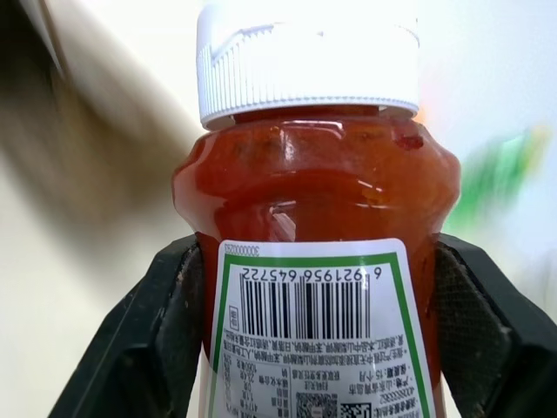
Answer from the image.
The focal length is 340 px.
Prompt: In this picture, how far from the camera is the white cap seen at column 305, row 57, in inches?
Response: 2.4

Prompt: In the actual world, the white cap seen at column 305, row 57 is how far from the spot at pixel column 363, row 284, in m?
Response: 0.042

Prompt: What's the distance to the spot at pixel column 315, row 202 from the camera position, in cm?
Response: 6.3

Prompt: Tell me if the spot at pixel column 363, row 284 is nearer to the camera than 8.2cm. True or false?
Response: True

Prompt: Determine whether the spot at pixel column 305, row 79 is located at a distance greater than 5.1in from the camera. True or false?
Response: False

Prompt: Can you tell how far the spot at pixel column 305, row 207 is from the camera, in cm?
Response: 6.4

